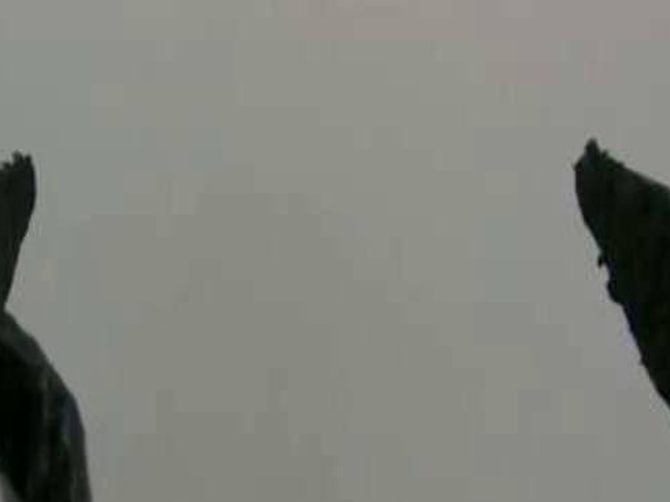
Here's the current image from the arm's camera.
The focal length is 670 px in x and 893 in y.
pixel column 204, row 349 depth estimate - 51 centimeters
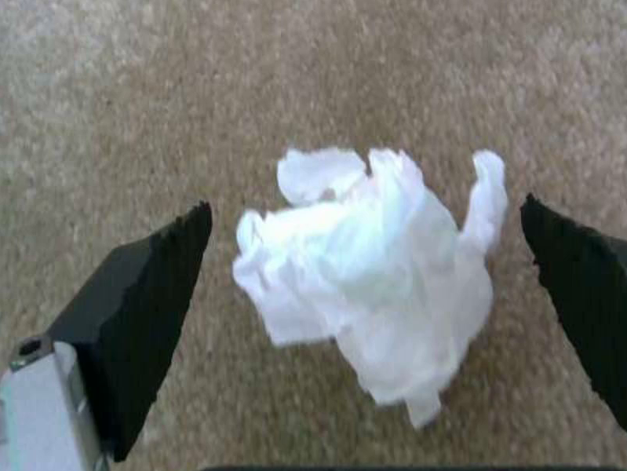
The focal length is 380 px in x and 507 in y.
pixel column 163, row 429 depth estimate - 13 centimeters
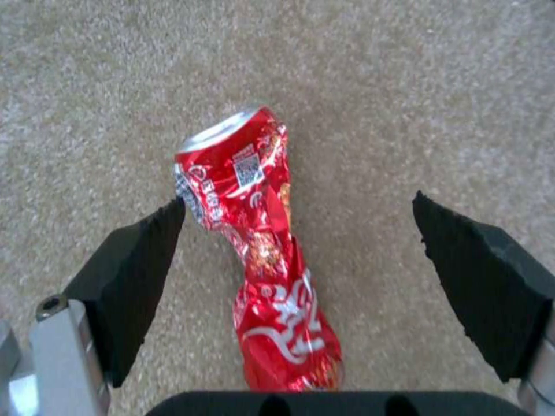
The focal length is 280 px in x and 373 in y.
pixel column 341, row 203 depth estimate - 20 centimeters
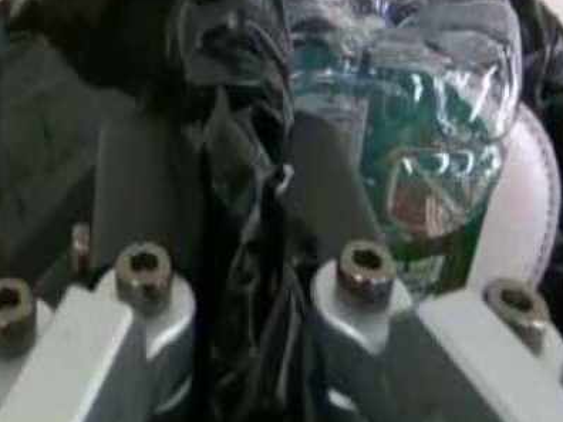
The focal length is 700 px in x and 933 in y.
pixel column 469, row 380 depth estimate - 8 centimeters
